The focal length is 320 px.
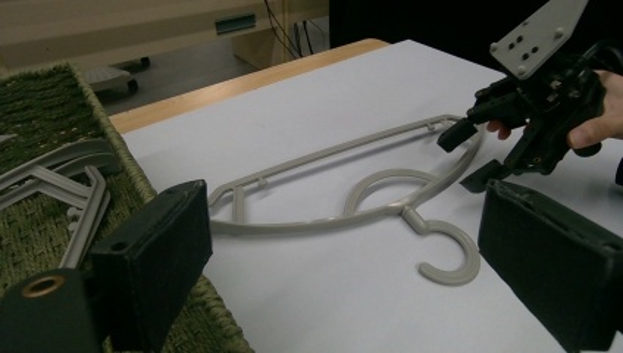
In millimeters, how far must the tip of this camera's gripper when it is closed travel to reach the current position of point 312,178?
237

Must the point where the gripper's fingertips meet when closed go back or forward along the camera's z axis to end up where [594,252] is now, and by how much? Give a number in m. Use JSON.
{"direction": "back", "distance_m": 0.053}

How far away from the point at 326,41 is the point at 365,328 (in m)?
1.971

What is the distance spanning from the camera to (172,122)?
0.425 meters

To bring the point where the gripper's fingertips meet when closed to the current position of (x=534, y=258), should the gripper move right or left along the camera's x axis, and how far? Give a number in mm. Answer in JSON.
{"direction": "right", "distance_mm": 43}

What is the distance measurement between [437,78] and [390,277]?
41.5 centimetres

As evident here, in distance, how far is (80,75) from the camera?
0.876 feet

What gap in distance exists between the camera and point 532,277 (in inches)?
3.00

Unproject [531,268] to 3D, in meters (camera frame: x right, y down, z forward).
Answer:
(0.053, 0.022, 0.076)

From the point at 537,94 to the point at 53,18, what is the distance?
1408 mm

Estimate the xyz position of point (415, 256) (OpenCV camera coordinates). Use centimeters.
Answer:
(9.0, 7.0, 27.8)

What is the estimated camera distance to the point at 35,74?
271 millimetres

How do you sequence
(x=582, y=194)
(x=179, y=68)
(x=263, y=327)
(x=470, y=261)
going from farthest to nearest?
(x=179, y=68), (x=582, y=194), (x=470, y=261), (x=263, y=327)

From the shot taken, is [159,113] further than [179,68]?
No

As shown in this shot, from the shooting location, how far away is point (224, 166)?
0.362 meters

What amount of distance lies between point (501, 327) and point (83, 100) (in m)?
0.408

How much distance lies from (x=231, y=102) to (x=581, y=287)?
0.463 meters

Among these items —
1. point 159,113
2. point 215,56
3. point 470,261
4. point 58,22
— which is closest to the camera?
point 470,261

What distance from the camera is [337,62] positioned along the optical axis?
592 millimetres

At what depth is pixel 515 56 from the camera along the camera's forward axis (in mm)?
265

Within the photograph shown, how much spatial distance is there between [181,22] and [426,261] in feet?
4.743

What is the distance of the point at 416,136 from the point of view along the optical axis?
1.375ft

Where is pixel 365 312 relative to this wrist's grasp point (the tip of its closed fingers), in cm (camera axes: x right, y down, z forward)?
(3.0, 9.5, 12.6)

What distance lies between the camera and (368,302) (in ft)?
0.808

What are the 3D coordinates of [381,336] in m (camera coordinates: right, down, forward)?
(0.049, 0.114, 0.227)

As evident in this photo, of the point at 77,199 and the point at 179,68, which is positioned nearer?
the point at 77,199

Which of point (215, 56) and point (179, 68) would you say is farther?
point (215, 56)
